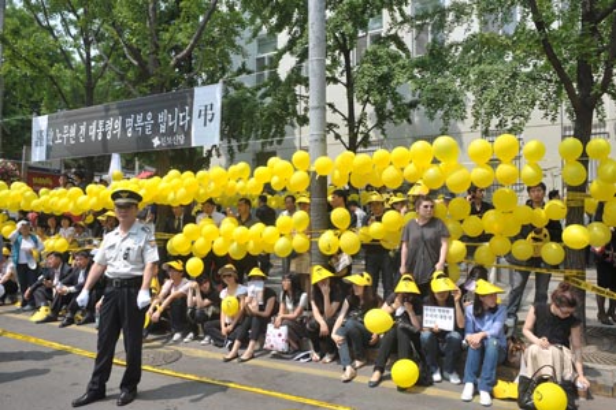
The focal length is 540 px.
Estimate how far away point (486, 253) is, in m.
5.699
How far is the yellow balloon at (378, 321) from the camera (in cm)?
522.3
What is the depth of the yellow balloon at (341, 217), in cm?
625.4
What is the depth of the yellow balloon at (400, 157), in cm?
590.6
